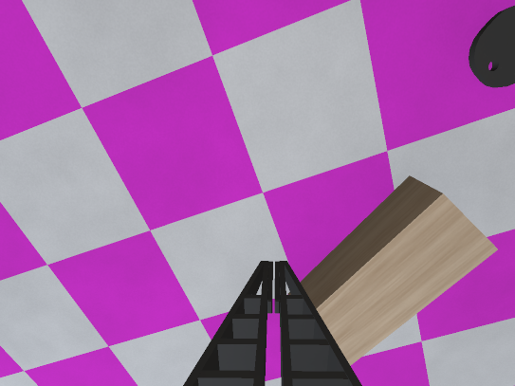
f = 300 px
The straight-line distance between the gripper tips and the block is 51 millimeters.
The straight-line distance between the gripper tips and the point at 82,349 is 138 millimeters.
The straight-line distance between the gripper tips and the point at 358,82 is 85 millimeters.
